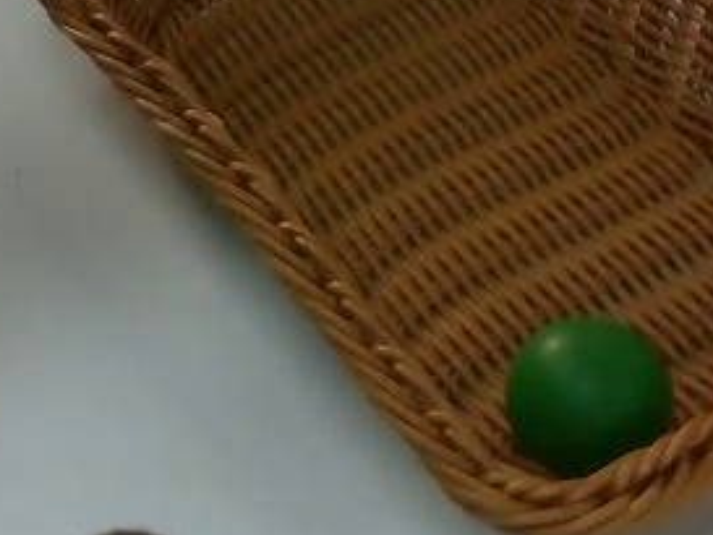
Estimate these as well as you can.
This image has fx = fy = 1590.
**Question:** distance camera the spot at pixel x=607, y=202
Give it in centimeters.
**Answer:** approximately 51.4 cm

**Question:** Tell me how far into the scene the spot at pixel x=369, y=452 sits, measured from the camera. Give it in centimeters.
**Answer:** approximately 45.9 cm

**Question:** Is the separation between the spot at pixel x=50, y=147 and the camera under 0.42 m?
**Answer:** no

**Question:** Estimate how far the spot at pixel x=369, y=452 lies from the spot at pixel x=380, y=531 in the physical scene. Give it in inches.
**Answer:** approximately 1.0 in

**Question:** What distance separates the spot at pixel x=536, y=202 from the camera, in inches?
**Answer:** approximately 20.2 in

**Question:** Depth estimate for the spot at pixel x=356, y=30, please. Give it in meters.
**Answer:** approximately 0.561 m

